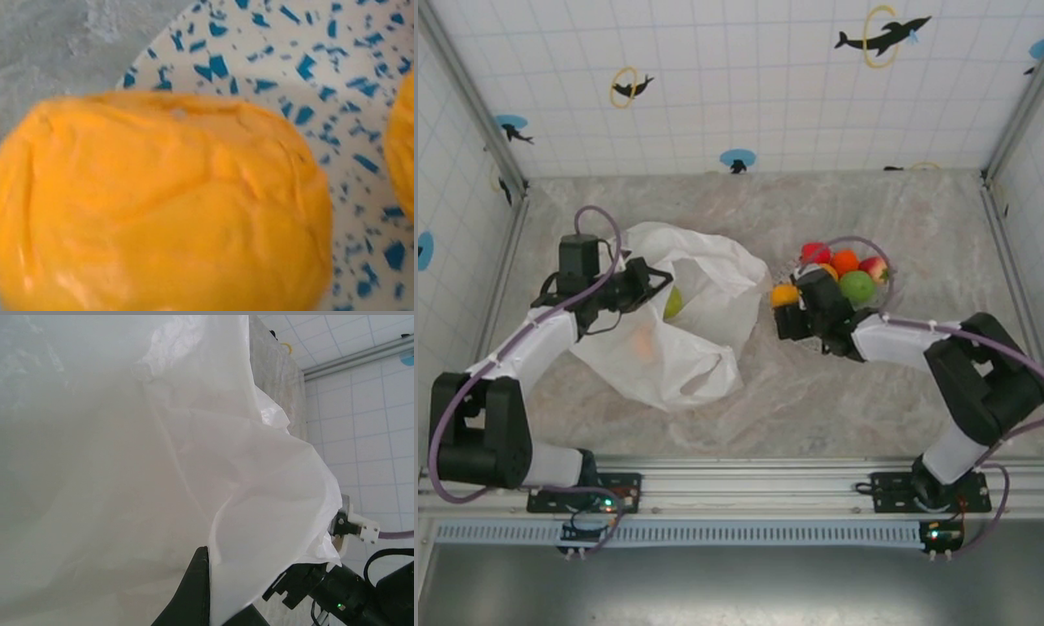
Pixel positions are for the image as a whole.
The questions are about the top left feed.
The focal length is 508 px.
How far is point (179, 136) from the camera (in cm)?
8.0
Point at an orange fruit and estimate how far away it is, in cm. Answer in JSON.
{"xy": [151, 303], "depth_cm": 7.0}
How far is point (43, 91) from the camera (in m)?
0.163
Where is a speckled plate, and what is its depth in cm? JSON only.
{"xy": [346, 57], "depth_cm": 14.7}
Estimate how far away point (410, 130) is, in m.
0.104
